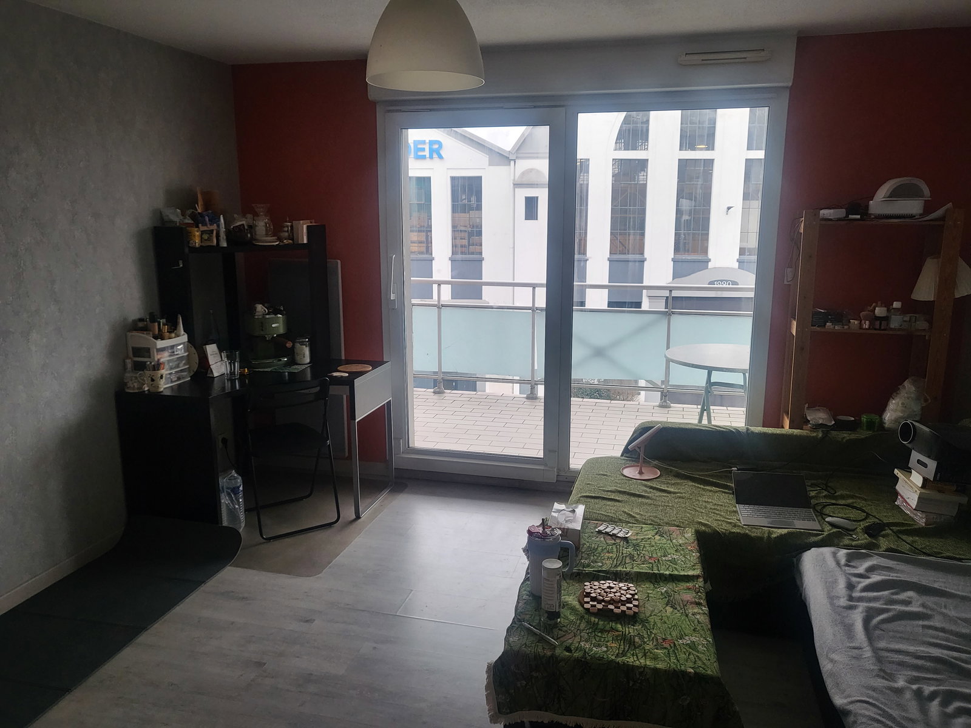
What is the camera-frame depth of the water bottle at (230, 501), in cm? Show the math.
Edge pixels: (233, 469), (237, 530)
Physical span across the view: about 31.1 cm
Apparent span = sqrt((237 - 233)^2 + (530 - 469)^2) = 61 px
Focal length: about 730 px
Distance = focal length * physical span / apparent span = 730 * 31.1 / 61 = 372.2 cm
